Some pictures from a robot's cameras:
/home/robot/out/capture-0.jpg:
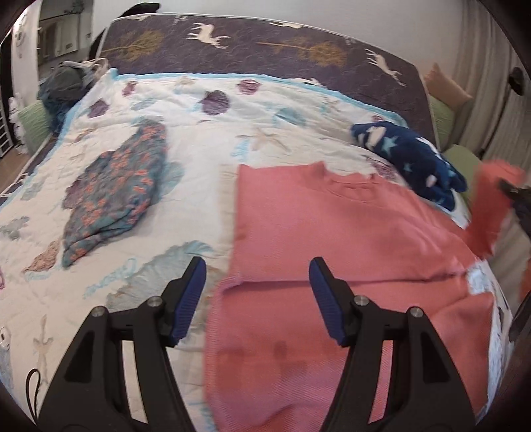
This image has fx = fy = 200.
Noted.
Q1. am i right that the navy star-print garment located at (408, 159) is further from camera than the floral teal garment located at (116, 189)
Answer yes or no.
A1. yes

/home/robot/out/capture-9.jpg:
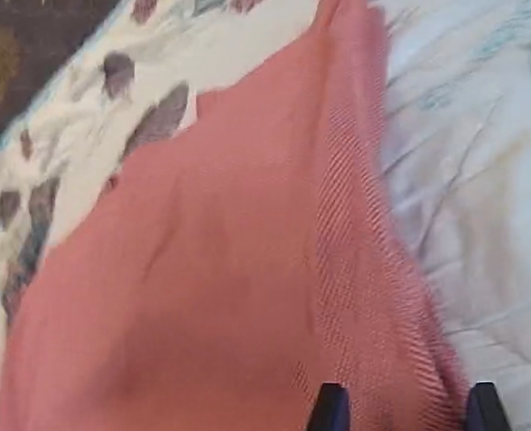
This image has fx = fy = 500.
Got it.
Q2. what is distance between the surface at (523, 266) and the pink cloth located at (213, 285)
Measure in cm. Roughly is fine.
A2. 13 cm

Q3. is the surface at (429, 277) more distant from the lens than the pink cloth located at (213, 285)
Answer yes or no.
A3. no

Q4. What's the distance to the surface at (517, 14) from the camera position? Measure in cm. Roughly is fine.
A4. 20 cm

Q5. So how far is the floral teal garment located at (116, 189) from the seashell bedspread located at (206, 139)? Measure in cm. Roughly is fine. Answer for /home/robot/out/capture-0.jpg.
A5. 19 cm

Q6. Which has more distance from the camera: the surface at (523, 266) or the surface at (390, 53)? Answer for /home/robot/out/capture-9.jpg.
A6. the surface at (390, 53)

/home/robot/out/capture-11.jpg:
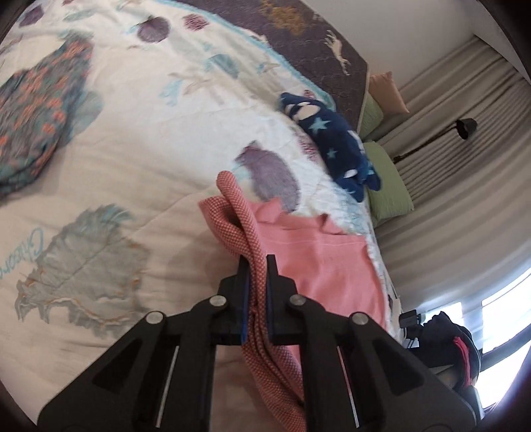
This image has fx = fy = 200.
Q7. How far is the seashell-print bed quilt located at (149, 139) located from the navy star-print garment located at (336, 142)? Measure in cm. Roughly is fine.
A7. 38 cm

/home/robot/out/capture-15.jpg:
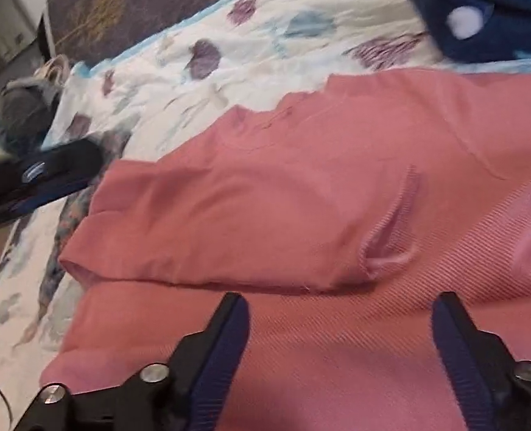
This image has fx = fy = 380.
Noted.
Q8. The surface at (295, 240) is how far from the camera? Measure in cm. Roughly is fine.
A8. 23 cm

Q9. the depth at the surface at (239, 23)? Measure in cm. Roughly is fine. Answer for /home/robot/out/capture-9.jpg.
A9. 45 cm

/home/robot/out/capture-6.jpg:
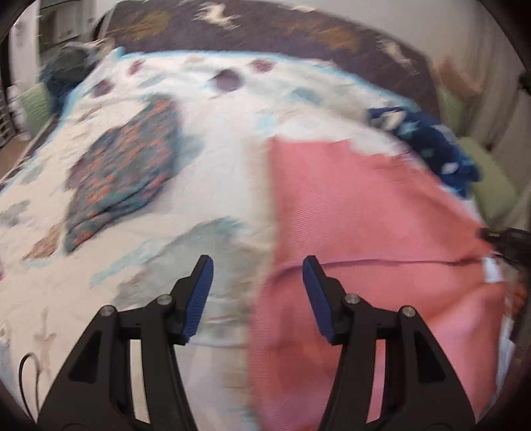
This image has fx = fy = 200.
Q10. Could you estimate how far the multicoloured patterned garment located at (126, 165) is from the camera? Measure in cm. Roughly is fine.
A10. 23 cm

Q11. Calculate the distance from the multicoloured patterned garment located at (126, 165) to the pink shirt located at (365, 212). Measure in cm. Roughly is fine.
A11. 30 cm

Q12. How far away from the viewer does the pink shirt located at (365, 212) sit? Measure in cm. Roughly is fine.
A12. 20 cm

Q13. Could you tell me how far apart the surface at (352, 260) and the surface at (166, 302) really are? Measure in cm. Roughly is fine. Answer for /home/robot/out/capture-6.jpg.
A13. 14 cm

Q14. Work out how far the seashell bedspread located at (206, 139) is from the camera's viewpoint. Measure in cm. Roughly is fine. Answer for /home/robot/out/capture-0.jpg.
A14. 37 cm

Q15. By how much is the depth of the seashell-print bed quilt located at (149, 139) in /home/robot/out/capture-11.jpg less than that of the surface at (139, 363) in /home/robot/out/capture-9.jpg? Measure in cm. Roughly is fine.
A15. 4 cm

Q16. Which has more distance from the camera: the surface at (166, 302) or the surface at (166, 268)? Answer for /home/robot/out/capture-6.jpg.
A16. the surface at (166, 268)

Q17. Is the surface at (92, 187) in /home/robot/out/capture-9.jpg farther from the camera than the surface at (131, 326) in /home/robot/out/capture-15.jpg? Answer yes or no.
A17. yes

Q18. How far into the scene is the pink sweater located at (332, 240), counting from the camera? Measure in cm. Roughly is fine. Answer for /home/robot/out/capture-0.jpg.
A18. 21 cm

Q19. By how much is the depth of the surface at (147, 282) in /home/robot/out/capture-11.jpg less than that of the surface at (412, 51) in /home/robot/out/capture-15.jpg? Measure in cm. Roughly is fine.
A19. 19 cm

